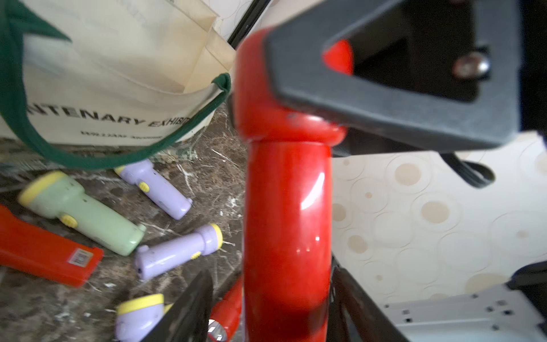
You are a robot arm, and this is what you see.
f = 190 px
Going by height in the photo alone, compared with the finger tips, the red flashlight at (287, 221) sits higher.
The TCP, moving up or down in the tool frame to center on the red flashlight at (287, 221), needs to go 44 millimetres up.
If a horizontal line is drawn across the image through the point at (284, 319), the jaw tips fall above it.
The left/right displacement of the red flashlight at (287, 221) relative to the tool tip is 5 millimetres right.
